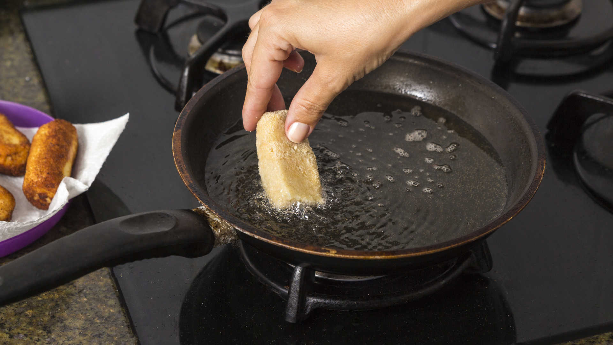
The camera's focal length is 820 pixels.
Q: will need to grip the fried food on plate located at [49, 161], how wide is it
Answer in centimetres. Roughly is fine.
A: 3 cm
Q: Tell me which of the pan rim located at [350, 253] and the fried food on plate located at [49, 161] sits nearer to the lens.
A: the pan rim
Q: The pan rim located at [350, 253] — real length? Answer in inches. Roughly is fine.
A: 9 in
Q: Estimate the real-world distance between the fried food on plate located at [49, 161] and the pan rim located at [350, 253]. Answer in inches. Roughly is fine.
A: 10 in
